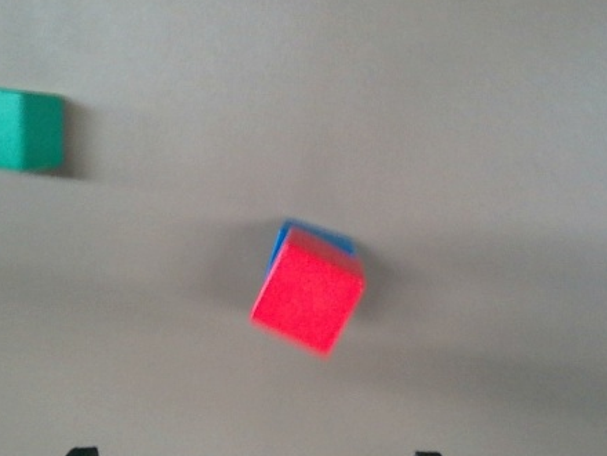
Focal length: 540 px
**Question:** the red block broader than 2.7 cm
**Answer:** yes

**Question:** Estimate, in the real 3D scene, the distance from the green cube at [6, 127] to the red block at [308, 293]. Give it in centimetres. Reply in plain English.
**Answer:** The straight-line distance between the green cube and the red block is 20.9 cm.

